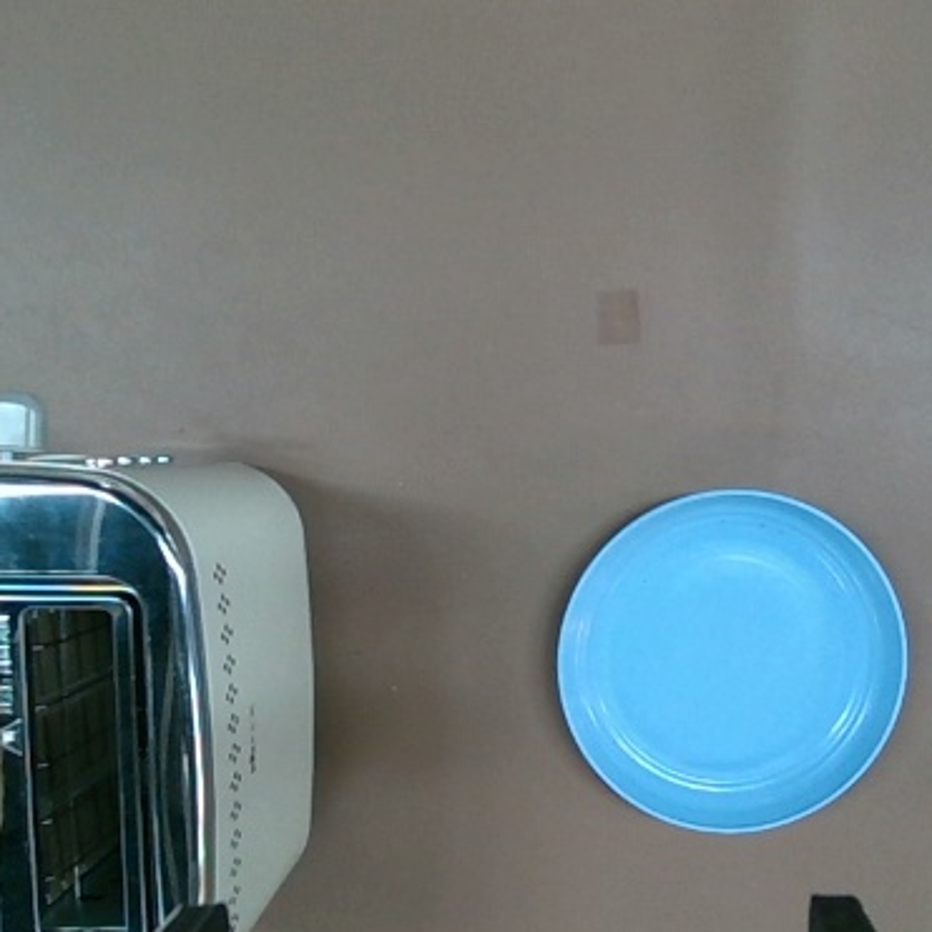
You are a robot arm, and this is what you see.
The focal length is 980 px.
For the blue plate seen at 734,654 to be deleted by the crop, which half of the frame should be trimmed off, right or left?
right

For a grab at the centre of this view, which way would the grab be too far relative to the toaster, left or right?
right

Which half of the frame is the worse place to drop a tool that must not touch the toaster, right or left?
left

